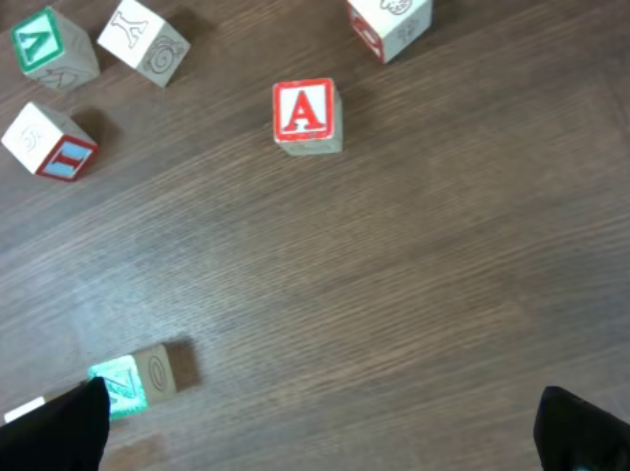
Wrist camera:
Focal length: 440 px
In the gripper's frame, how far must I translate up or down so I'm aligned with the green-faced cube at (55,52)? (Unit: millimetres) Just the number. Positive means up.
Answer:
+67
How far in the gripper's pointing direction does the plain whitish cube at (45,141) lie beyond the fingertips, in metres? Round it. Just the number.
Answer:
0.17
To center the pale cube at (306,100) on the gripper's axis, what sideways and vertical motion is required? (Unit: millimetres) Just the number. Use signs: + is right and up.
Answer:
[-8, +46]
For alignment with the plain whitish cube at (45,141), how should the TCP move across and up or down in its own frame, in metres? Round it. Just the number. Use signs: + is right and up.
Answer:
[-0.15, +0.02]
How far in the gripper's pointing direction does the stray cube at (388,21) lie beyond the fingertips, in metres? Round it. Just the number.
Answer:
0.16
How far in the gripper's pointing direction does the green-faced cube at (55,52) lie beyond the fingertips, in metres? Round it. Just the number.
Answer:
0.19
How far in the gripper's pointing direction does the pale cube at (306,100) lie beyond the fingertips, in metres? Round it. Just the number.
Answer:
0.15
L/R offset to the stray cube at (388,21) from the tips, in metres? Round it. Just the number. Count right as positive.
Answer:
+0.03
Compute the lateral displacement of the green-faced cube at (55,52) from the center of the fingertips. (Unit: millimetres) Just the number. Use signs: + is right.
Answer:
-149
